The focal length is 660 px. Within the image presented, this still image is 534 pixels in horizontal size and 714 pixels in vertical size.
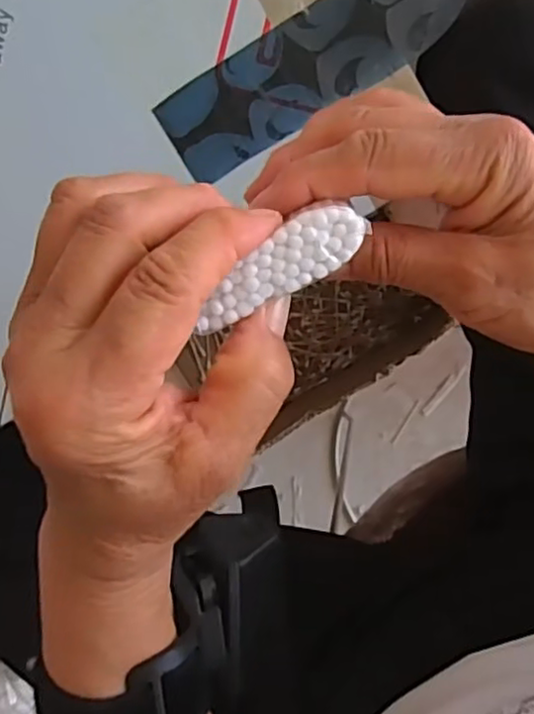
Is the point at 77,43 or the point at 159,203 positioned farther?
the point at 77,43

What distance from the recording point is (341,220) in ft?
0.62

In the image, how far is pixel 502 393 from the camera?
0.39 metres

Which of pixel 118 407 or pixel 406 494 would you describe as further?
pixel 406 494

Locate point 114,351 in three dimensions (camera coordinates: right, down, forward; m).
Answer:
(-0.039, -0.002, 0.169)

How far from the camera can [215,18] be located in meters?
0.38

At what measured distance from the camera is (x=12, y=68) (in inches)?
16.00

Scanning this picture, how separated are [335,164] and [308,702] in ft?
0.90

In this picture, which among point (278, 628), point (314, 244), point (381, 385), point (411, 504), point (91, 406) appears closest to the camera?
point (91, 406)

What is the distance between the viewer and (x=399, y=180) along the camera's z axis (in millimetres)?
200

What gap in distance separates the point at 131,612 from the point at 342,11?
331mm

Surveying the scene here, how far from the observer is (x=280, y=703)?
35.8 cm

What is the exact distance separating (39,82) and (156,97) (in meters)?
0.08

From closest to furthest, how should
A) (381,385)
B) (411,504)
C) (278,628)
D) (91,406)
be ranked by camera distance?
(91,406) → (278,628) → (411,504) → (381,385)

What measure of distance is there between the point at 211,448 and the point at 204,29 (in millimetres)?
297

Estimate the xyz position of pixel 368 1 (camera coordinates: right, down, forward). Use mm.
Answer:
(59, -208, 363)

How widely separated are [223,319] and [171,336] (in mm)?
27

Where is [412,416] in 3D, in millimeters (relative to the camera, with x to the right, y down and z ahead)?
(190, 75, 861)

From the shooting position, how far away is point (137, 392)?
0.573 ft

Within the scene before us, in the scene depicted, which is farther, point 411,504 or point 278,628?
point 411,504

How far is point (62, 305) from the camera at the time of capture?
7.07 inches

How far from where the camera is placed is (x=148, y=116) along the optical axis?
0.40 meters

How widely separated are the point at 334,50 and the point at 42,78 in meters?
0.18
